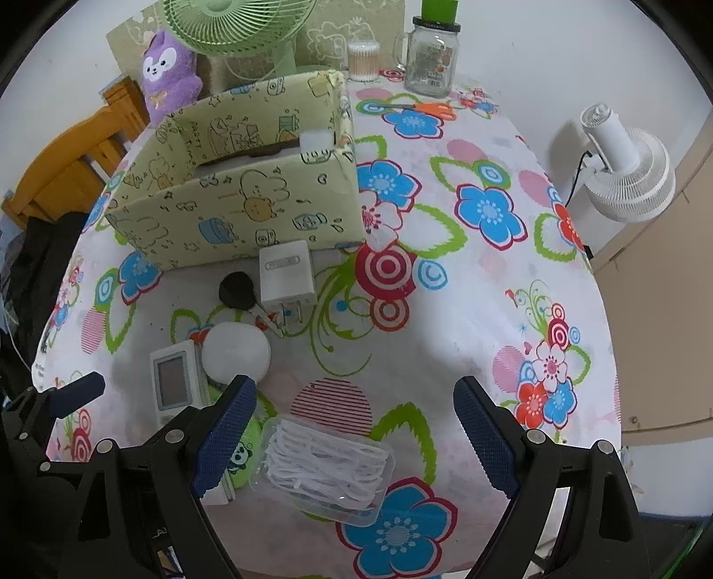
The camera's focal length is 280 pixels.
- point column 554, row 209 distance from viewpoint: 248 mm.
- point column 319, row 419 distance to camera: 179 mm.
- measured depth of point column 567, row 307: 202 mm.
